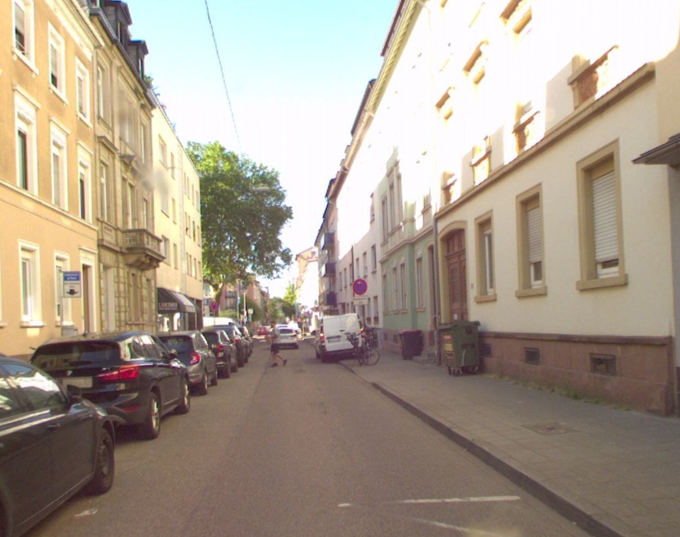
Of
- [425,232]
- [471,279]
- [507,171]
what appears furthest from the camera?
[425,232]

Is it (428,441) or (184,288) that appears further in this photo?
(184,288)

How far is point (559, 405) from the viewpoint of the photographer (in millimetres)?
9697

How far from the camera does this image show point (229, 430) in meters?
9.35

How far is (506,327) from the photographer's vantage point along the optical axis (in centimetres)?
1423

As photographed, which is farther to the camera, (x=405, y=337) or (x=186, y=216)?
(x=186, y=216)

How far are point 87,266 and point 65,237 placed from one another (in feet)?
7.72

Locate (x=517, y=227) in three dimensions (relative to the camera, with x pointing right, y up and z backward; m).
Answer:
(3.80, 0.85, -13.64)

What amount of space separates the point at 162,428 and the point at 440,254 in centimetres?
1243

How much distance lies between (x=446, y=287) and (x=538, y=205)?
7.32 m

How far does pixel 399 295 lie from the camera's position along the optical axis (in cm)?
2639

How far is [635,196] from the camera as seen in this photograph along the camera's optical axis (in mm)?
9089

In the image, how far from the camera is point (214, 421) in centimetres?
1034

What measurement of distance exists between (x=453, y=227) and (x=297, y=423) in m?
10.2

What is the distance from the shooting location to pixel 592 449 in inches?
259

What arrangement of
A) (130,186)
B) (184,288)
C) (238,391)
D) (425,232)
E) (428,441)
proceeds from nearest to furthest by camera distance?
(428,441) < (238,391) < (425,232) < (130,186) < (184,288)

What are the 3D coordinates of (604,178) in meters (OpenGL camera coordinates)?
(4.24, 1.41, -10.34)

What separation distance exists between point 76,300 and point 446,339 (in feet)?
38.5

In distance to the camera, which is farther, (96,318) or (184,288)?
(184,288)

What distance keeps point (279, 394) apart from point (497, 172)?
274 inches

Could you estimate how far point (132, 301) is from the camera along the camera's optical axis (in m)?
26.6

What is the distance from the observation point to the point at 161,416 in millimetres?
9309

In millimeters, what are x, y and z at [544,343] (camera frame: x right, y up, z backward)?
(3914, -1436, -12085)
